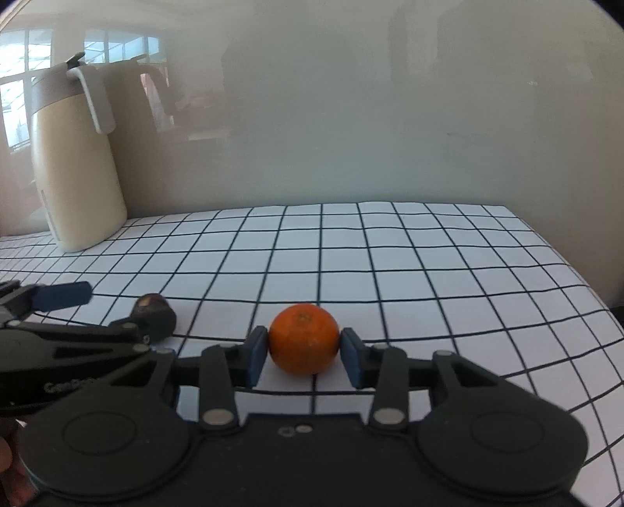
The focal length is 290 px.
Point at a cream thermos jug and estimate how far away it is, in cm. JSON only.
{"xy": [78, 189], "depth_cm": 29.2}
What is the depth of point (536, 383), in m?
0.130
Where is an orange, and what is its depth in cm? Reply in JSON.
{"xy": [304, 333], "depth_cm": 13.1}
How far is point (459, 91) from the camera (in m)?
0.292
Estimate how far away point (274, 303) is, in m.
0.223
